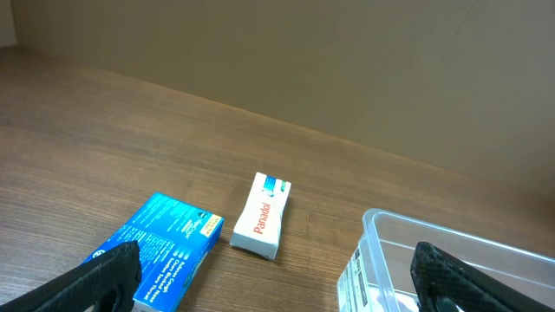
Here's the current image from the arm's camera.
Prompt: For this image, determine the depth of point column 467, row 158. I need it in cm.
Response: 64.6 centimeters

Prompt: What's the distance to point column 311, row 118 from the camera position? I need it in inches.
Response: 24.6 inches

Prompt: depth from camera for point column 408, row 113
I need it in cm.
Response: 60.2 centimeters

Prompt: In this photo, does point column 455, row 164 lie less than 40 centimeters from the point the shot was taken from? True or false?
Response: false

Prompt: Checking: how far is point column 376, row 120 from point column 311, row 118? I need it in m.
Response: 0.142 meters

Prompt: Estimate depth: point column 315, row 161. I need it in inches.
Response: 20.4 inches

